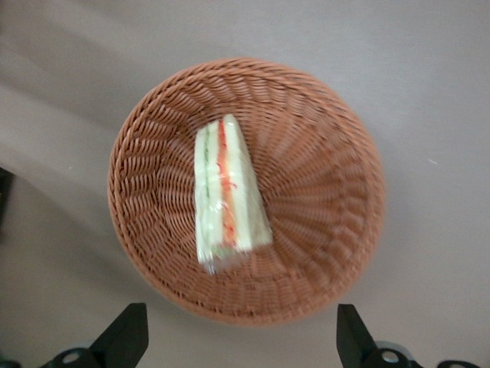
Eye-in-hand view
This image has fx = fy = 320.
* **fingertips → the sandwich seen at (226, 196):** 143 mm
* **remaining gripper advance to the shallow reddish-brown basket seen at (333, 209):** 216 mm
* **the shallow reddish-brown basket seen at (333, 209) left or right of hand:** right
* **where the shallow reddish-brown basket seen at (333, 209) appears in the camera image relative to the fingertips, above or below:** above
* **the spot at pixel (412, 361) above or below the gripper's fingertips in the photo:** below
